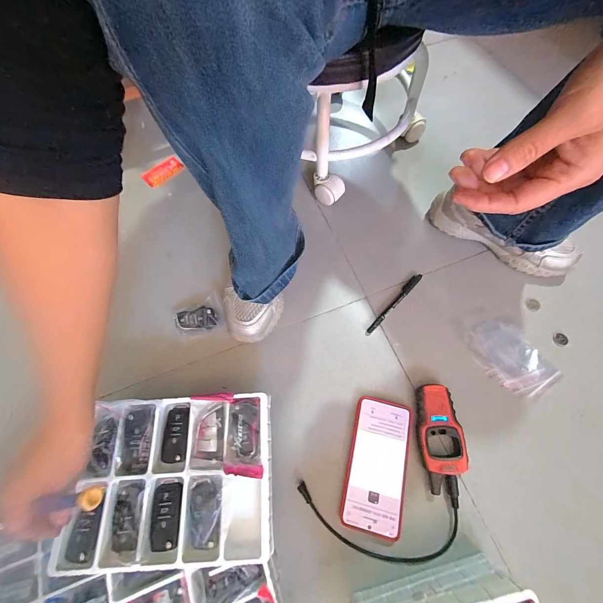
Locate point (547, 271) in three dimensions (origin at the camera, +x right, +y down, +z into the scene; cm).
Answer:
(39.9, -4.9, 46.4)

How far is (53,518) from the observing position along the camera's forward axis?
0.935 ft

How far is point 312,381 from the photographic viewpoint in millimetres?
453

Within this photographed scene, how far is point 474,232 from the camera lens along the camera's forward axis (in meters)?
0.502

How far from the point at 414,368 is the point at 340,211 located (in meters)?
0.322

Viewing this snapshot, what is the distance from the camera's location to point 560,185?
17.9 cm

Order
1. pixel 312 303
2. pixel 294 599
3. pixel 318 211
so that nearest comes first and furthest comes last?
pixel 294 599
pixel 312 303
pixel 318 211

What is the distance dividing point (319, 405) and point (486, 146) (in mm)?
725

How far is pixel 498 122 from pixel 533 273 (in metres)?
0.431

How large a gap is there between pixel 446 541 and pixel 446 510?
33mm

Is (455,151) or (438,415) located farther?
(455,151)

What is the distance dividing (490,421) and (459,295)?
0.200 metres

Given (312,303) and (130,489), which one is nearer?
(130,489)

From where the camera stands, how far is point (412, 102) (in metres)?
0.539

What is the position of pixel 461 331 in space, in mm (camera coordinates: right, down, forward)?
(261, 48, 467)

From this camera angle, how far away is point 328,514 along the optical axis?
1.208ft

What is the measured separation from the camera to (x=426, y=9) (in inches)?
12.36

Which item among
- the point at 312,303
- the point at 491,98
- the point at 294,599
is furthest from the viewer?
the point at 491,98

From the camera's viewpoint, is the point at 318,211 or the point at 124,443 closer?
the point at 124,443

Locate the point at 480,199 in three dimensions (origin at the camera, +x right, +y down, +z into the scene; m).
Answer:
(0.124, -0.071, 0.199)

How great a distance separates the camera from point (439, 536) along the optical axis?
0.360 metres

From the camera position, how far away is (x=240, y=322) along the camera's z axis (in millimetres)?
435

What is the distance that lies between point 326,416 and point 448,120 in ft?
2.529
